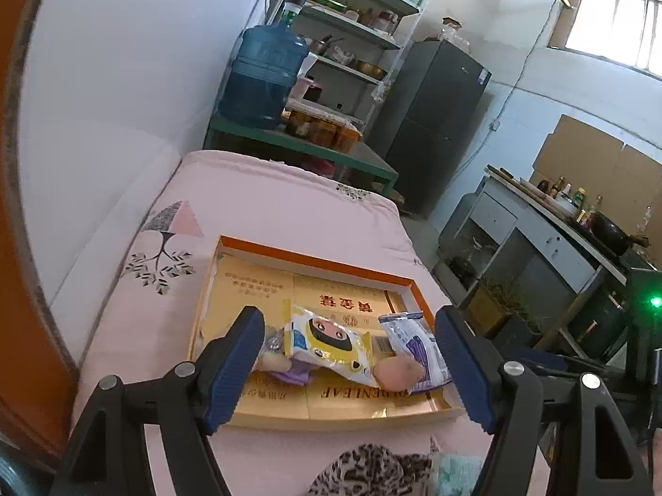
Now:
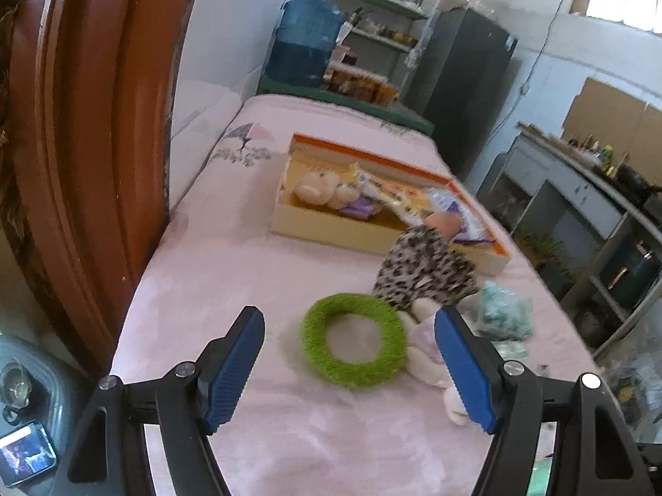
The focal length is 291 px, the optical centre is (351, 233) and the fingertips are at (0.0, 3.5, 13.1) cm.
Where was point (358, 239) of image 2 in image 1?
[289, 425]
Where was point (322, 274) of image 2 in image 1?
[246, 471]
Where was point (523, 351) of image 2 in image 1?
out of view
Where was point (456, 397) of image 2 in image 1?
out of view
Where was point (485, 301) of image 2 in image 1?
[441, 482]
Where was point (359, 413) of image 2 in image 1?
out of view
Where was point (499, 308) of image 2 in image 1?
[455, 486]
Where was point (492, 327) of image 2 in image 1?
out of view
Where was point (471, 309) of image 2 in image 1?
[424, 484]
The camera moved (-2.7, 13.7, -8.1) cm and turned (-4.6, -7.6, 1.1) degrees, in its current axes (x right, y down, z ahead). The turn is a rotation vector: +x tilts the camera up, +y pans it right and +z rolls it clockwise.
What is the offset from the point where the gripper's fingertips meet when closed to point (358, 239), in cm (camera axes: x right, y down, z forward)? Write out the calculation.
Match in image 1: (289, 425)
Lens distortion: too large to triangulate
Estimated depth ≈ 29.5 cm
Right of the camera = (x − centre x) × depth / focal length = (358 − 351) × 29.5 / 291 = 0.7 cm
Down from the camera = (y − centre y) × depth / focal length = (239 − 233) × 29.5 / 291 = 0.6 cm
Offset = (right, down, depth) − fingertips = (0.7, 0.6, 29.5) − (0.0, 3.5, 13.1) = (0.7, -2.9, 16.4) cm
Between the fingers? no
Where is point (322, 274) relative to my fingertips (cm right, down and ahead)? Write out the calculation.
Match in image 1: (246, 471)
Lens distortion: too large to triangulate
Estimated depth ≈ 25.9 cm
Right of the camera = (x − centre x) × depth / focal length = (322 − 351) × 25.9 / 291 = -2.6 cm
Down from the camera = (y − centre y) × depth / focal length = (274 − 233) × 25.9 / 291 = 3.6 cm
Offset = (right, down, depth) − fingertips = (-2.6, 3.6, 25.9) − (0.0, 3.5, 13.1) = (-2.6, 0.1, 12.8) cm
Between the fingers? no
